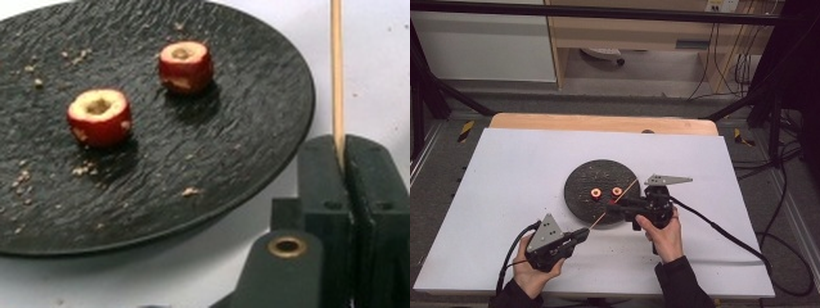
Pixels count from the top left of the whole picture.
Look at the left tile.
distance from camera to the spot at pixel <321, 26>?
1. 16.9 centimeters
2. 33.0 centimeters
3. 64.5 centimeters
2. 33.0 centimeters
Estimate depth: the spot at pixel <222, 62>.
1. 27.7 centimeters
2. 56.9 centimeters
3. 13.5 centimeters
1. 27.7 centimeters
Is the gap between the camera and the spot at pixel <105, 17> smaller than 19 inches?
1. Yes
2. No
1. Yes
